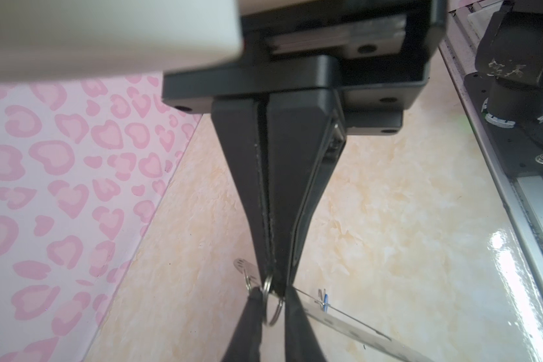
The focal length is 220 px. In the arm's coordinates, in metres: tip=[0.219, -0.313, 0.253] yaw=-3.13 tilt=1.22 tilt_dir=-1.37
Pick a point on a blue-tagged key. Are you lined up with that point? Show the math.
Blue-tagged key: pixel (325, 299)
Spot straight below the gripper: (361, 344)
Gap right in the image ≈ -0.036 m
Gap up in the image ≈ 0.049 m
Image right, in the arm's axes = (cos(yaw), sin(yaw)) = (cos(-3.13), sin(-3.13)) = (-1.000, -0.012)
Image up, in the arm's axes = (-sin(yaw), cos(yaw)) = (0.012, -1.000)
Move = gap right × image right + gap up × image up = -0.036 × (-1.000, -0.012) + 0.049 × (0.012, -1.000) = (0.037, -0.049) m
New position = tip + move = (0.219, -0.313) + (0.037, -0.049) = (0.256, -0.362) m
Length of the move = √(0.037² + (-0.049)²) = 0.061 m
Lined up (within 0.02 m)? 0.061 ≥ 0.02, so no
